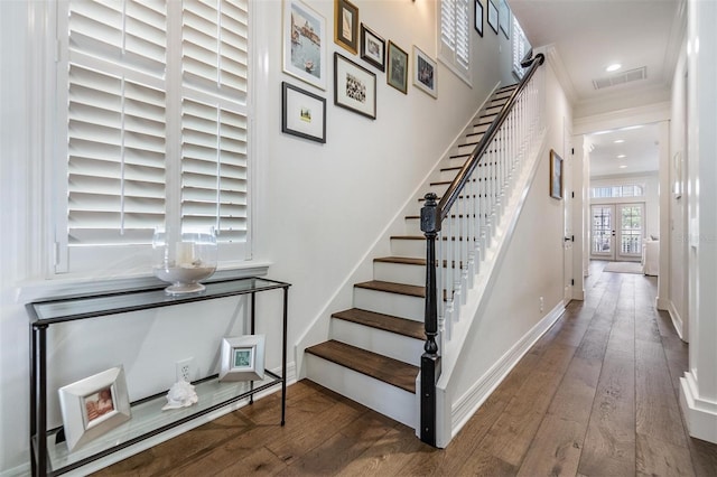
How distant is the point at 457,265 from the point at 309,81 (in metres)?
1.52

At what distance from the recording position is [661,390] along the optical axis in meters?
2.12

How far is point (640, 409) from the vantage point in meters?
1.90

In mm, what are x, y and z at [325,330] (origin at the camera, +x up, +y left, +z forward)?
(-653, 234, 2363)

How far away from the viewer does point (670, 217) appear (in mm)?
4062

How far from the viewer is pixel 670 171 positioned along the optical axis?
13.4 ft

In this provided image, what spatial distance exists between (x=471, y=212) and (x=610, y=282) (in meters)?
5.91

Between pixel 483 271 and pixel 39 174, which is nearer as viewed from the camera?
pixel 39 174

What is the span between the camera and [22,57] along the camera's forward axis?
124 cm

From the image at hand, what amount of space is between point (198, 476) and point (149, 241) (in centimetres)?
103

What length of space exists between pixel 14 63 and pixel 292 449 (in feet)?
6.25

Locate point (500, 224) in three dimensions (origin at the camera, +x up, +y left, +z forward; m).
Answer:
(0.10, -1.02, 2.42)

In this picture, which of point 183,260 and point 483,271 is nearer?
point 183,260

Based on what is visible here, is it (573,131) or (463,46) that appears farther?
(573,131)

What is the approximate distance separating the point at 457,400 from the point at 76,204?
6.49ft

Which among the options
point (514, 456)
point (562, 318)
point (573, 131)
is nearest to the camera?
point (514, 456)

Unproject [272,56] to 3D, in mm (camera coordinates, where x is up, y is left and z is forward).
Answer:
(1091, 514, 2004)

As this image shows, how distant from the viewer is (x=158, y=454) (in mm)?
1515

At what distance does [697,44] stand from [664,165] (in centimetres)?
327

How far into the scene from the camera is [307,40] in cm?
219

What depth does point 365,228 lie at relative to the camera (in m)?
2.70

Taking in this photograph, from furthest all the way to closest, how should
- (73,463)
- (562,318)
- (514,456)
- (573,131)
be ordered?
(573,131), (562,318), (514,456), (73,463)

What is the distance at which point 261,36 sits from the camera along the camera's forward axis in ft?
6.35
